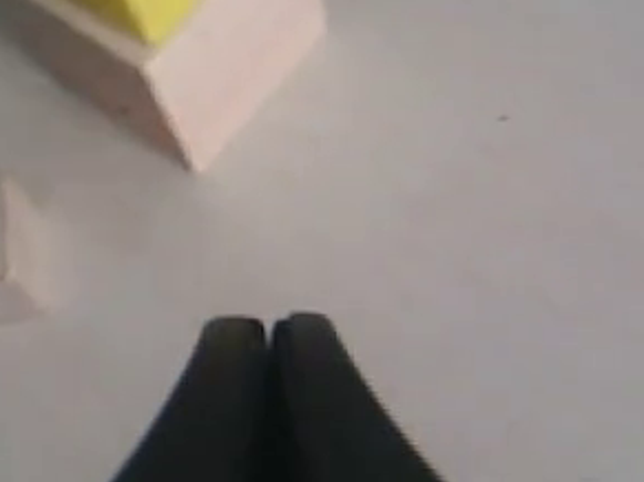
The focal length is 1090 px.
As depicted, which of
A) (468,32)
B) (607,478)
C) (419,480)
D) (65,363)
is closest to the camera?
(419,480)

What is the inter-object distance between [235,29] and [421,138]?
82mm

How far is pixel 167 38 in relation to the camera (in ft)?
1.09

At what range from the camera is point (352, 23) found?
0.42 m

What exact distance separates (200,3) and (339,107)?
0.09 metres

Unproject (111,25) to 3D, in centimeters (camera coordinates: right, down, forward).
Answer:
(-6.7, -6.8, 33.8)

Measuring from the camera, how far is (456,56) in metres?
0.41

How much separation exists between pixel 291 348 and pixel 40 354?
0.29 meters

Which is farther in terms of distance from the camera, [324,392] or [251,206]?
[251,206]

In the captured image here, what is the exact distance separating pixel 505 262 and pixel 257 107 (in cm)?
10.9

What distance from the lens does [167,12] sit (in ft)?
1.07

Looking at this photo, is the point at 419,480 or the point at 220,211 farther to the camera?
the point at 220,211

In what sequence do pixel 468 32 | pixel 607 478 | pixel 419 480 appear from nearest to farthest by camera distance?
pixel 419 480
pixel 607 478
pixel 468 32

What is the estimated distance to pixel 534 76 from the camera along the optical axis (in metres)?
0.40

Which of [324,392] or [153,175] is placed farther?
[153,175]

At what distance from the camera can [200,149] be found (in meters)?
0.39

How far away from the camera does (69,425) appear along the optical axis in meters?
0.37

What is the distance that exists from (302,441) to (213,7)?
0.27 metres

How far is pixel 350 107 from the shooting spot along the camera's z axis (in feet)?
1.34

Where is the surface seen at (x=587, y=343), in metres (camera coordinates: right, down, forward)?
(0.084, 0.032, 0.363)

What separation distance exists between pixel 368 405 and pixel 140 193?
0.32 m

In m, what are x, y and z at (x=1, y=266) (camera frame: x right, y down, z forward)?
(-0.104, 0.008, 0.354)

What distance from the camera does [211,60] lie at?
36.1 cm
